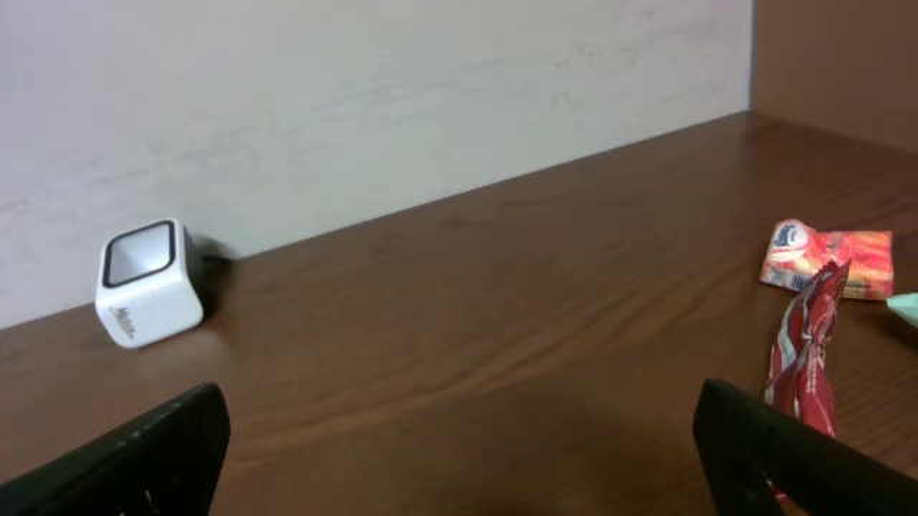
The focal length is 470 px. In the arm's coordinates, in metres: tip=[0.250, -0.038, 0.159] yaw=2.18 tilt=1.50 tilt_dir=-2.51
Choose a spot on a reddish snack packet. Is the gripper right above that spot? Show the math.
Reddish snack packet: pixel (805, 248)
Going straight down, the gripper lands: below the image
Offset right in the image ≈ 0.215 m
Offset up in the image ≈ 0.217 m
Image right, in the arm's axes = (cos(yaw), sin(yaw)) = (cos(2.18), sin(2.18)) = (-0.572, 0.820)
Image up, in the arm's axes = (-sin(yaw), cos(yaw)) = (-0.820, -0.572)
Move = offset right × image right + offset up × image up = 0.215 × (-0.572, 0.820) + 0.217 × (-0.820, -0.572) = (-0.301, 0.052) m
Goal = tip + move = (0.250, -0.038) + (-0.301, 0.052) = (-0.051, 0.014) m
Distance to move = √((-0.301)² + 0.052²) = 0.305 m
Lined up (within 0.02 m)? 0.305 ≥ 0.02, so no
